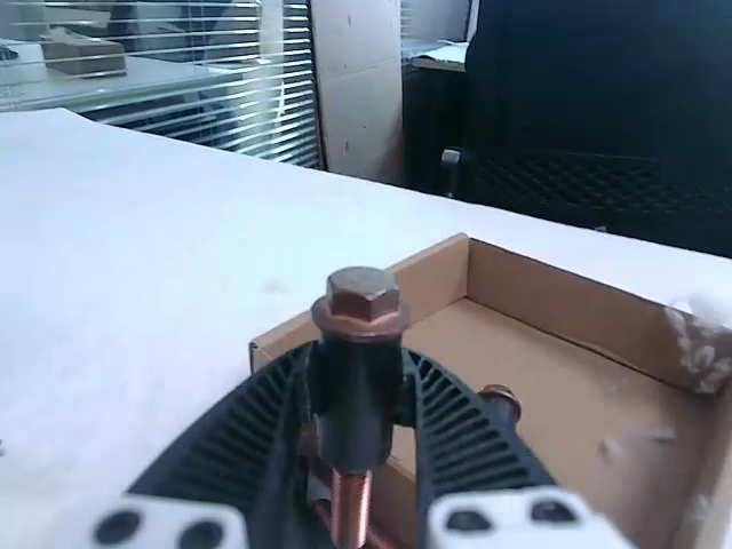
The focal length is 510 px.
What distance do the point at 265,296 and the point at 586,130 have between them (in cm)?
55.1

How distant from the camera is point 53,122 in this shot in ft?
1.935

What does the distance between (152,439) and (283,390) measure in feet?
0.438

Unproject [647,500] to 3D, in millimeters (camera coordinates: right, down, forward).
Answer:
(101, 84, 194)

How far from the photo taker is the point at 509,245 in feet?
1.255

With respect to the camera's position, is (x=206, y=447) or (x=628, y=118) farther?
(x=628, y=118)

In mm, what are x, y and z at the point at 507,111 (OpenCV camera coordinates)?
(181, -231, 730)

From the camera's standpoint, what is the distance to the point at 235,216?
0.400 metres

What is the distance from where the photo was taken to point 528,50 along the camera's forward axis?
683 millimetres

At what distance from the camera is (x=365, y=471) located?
12.4 centimetres

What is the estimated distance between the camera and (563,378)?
9.82 inches

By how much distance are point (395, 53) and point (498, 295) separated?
3.553 feet

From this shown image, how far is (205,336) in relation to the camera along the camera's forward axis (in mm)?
270

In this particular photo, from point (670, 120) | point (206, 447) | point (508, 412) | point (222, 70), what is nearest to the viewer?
point (206, 447)

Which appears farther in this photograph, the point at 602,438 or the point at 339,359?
the point at 602,438

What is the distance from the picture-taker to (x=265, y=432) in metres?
0.096

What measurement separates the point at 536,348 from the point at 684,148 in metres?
0.511

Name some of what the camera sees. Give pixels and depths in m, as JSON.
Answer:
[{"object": "sleeved bolt", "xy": [360, 308], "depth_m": 0.109}, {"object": "cardboard box", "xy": [572, 301], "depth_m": 0.266}]
